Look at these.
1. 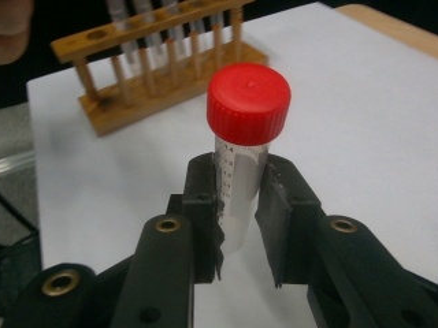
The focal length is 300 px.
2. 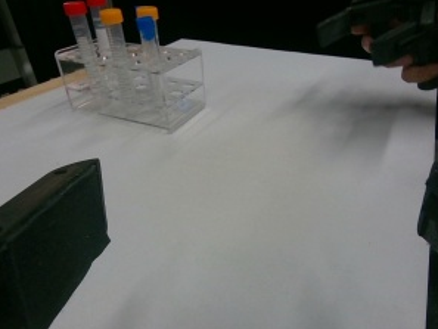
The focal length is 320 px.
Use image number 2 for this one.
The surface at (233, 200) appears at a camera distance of 26.2 centimetres.
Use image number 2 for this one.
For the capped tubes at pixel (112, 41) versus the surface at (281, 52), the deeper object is the surface at (281, 52).
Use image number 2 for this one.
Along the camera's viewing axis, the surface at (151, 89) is 34.5 centimetres out.
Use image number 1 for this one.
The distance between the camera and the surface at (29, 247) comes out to 33.3 centimetres.
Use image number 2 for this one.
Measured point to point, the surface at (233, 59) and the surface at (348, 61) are 20.0 centimetres apart.
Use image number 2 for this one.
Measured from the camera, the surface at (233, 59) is 57.3 centimetres away.
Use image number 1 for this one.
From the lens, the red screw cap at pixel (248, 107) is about 5.8 centimetres away.
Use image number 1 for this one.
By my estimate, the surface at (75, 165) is 29.8 centimetres from the camera.
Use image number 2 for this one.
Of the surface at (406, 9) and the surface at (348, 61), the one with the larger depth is the surface at (348, 61).
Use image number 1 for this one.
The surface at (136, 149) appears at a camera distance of 30.9 centimetres.
